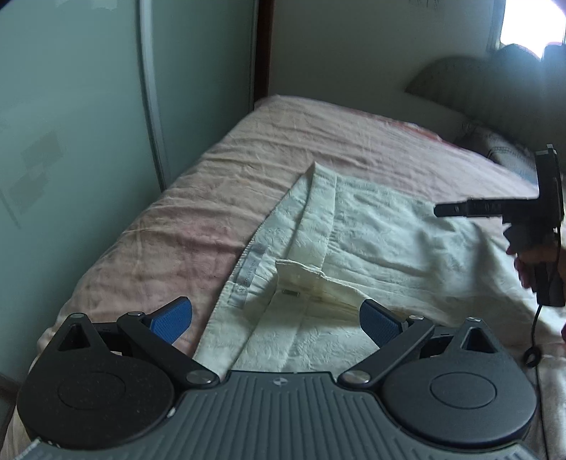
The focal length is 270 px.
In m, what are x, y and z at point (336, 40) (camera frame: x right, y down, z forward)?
(0.267, -0.936, 1.050)

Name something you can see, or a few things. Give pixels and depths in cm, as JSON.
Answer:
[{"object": "pants", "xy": [354, 226], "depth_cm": 27.9}, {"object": "wall", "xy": [68, 105], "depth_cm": 35.8}]

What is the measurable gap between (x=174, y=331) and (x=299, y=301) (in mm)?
118

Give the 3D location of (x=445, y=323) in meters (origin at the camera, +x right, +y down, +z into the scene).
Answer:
(0.150, 0.085, 0.202)

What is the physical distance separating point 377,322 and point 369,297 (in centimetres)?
8.7

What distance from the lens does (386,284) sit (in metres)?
0.225

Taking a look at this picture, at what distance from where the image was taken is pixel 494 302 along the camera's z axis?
0.757 feet

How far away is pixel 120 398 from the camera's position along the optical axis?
0.044 metres

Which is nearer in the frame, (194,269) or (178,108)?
(194,269)

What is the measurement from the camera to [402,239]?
27.4 centimetres

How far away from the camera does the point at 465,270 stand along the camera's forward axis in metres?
0.253

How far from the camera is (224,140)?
0.390m

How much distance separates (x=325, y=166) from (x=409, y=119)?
1117 mm

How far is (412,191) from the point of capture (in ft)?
1.215

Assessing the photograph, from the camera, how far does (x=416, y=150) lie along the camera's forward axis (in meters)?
0.475

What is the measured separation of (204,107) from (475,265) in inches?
38.95

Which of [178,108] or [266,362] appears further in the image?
[178,108]

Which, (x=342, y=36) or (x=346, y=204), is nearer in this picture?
(x=346, y=204)
